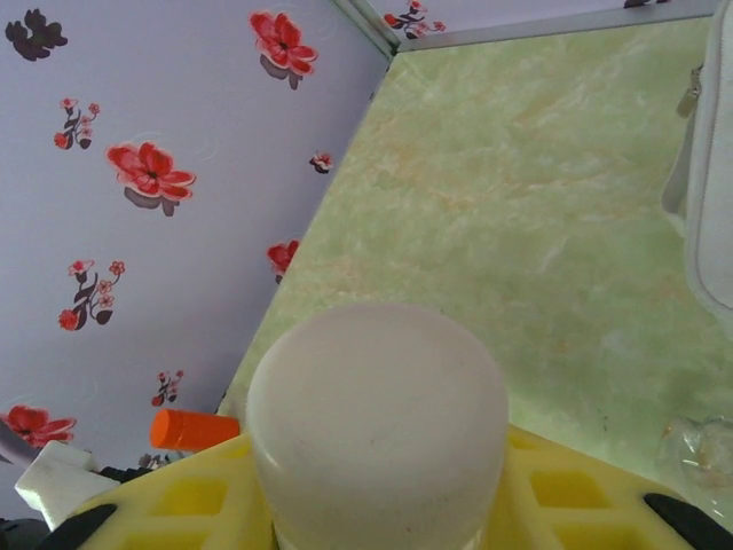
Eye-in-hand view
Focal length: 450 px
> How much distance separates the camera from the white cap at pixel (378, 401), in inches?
2.5
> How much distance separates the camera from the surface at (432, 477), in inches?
2.2
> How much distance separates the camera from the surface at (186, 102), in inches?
24.3
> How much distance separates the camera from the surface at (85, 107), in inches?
21.7
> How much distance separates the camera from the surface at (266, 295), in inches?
30.9
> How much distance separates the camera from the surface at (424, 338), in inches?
2.9
